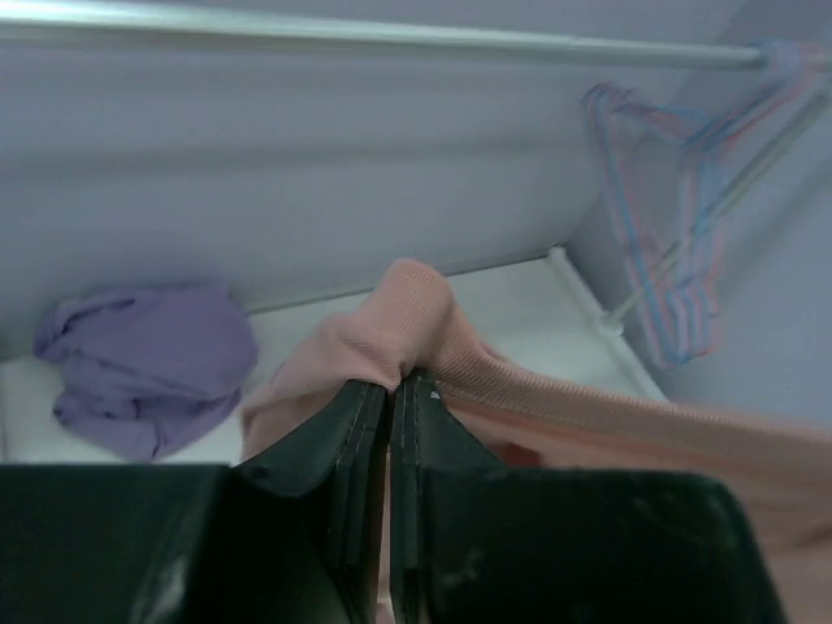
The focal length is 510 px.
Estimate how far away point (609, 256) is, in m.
0.99
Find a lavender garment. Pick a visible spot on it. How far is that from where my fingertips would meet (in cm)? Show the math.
Where the fingertips would meet: pixel (392, 377), depth ≈ 14.9 cm
Lavender garment: pixel (154, 363), depth ≈ 58.6 cm
Forward = object depth − fingertip depth = 58.6 − 14.9 = 43.7 cm
Right of the fingertips ≈ -29.2 cm
Down from the fingertips ≈ 3.3 cm
Straight-line distance = √(forward² + right² + down²) = √(43.7² + (-29.2)² + 3.3²) = 52.7 cm
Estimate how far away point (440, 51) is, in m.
0.29
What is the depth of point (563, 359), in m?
0.86
